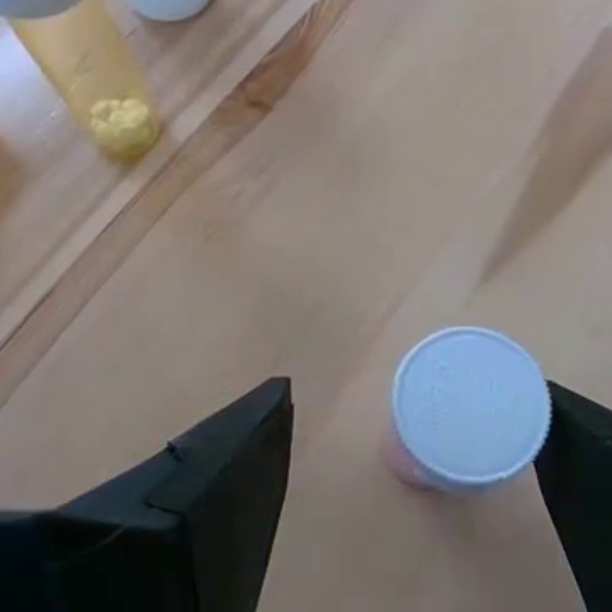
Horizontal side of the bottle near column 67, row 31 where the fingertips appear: right
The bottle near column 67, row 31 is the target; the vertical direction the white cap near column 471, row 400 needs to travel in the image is up.
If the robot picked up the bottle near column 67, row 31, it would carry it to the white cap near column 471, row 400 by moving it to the right in the frame.
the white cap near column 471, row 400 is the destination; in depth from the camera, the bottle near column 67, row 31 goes closer
